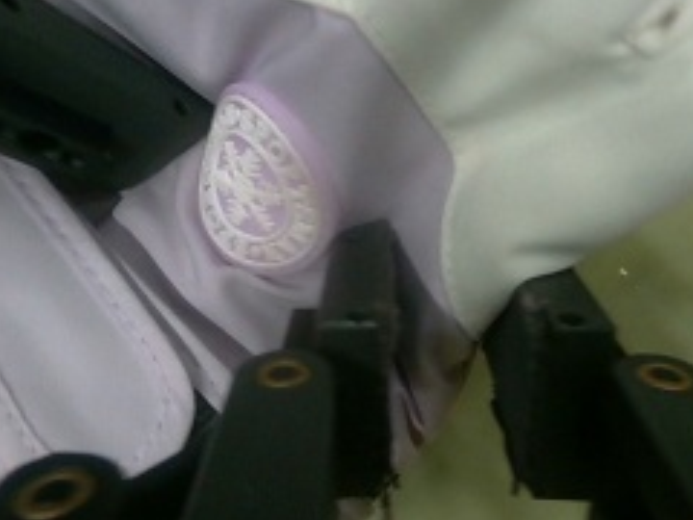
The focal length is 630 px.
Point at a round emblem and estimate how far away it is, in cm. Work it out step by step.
Location: (261, 200)
Endpoints: (262, 108), (262, 270)
Span in pixels = 270 - 108 = 162 px
Physical span ≈ 2.3 cm
Distance = focal length · physical span / span in pixels = 630 · 2.3 / 162 = 8.9 cm
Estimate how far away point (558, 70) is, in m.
0.075
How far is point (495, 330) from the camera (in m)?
0.090
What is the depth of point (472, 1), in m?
0.073
